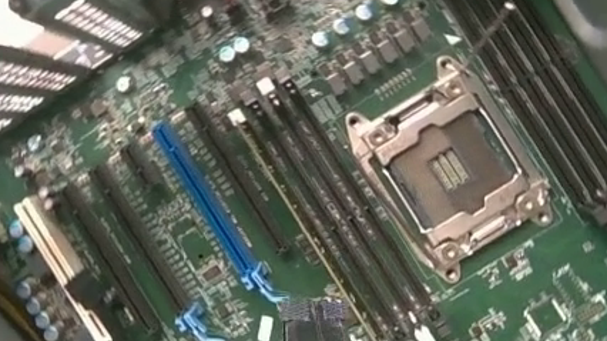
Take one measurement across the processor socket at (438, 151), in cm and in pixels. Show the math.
Real size ~ 8.5 cm
Edge pixels: (406, 100), (494, 239)
Apparent size = sqrt((494 - 406)**2 + (239 - 100)**2) = 165 px
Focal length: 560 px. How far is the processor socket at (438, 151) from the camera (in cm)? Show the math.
Depth = focal length * real size / apparent size = 560 * 8.5 / 165 = 28.8 cm
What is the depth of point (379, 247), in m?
0.295
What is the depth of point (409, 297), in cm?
29.5
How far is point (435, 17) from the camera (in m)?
0.296
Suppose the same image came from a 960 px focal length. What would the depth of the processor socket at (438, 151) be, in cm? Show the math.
Depth = focal length * real size / apparent size = 960 * 8.5 / 165 = 49.5 cm
